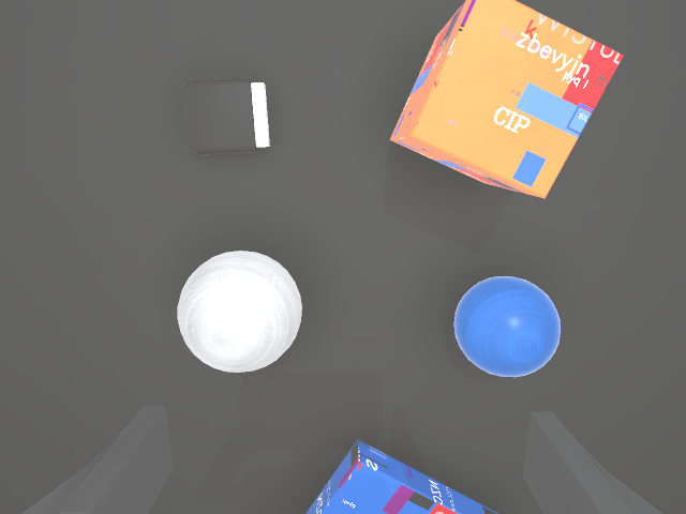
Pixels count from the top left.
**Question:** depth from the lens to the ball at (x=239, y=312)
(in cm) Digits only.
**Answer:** 21.1

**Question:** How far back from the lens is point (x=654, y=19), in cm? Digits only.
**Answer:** 23.8

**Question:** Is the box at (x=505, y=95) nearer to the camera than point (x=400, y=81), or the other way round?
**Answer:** box at (x=505, y=95)

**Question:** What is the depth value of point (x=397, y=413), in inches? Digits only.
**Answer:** 11.7

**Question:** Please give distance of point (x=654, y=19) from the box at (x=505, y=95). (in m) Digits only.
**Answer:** 0.142

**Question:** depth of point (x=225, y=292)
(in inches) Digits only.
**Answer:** 8.4

